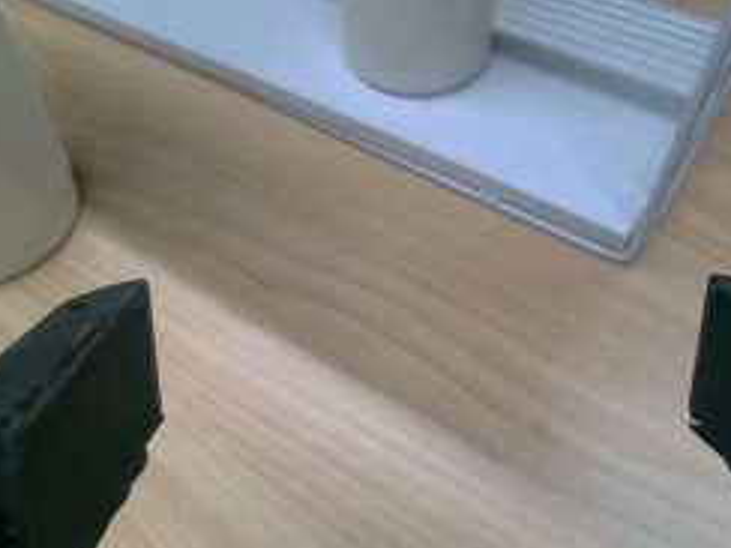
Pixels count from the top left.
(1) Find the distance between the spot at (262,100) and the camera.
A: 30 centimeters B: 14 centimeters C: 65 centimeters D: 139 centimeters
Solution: A
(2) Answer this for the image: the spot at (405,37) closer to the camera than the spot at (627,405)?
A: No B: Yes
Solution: A
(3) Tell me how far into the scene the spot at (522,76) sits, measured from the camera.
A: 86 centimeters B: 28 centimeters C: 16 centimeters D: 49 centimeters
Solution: B
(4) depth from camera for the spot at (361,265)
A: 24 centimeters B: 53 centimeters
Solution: A
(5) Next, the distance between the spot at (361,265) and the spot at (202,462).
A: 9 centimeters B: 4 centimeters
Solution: A
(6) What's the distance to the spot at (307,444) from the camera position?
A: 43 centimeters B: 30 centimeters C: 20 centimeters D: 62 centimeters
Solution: C
